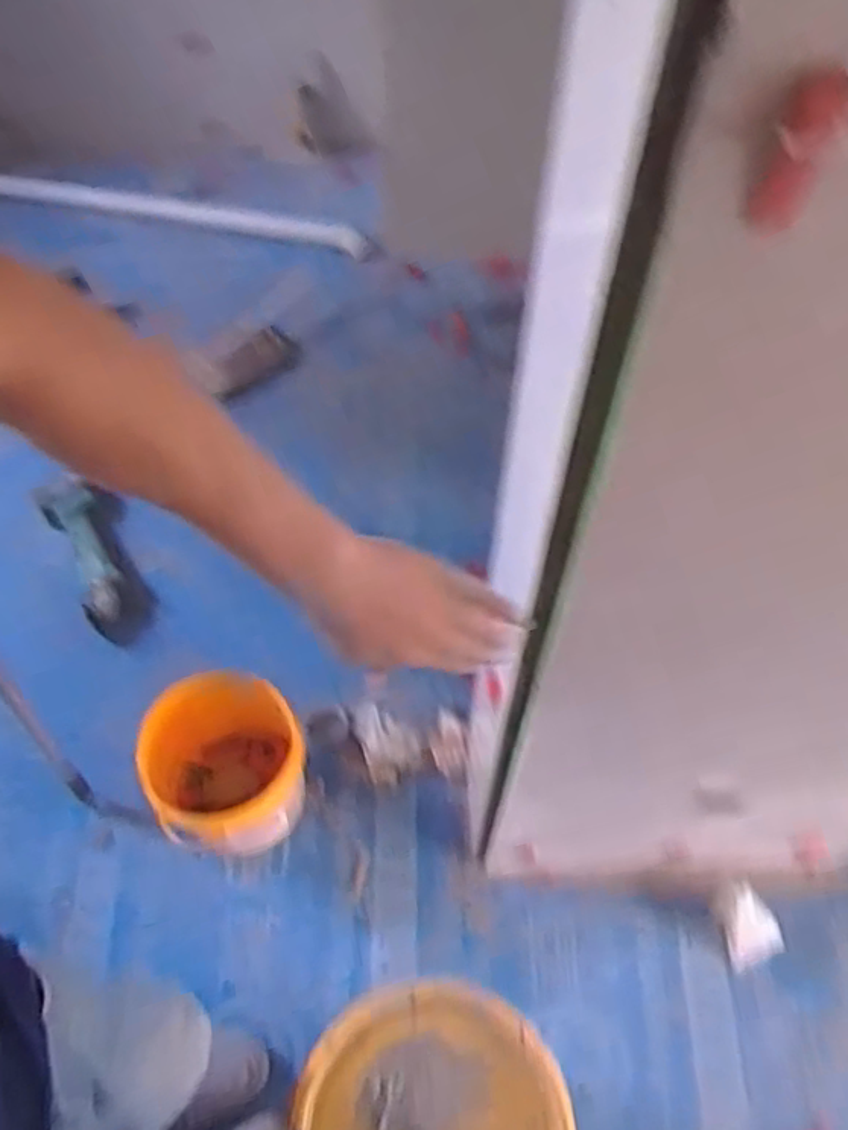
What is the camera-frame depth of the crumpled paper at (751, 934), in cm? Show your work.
Edge pixels: (743, 884), (743, 972)
True size parallel to the image plane ≈ 14.0 cm
Apparent size = 972 − 884 = 88 px
Focal length ≈ 870 px
Depth = focal length × true size ÷ apparent size = 870 × 14.0 ÷ 88 = 138.4 cm
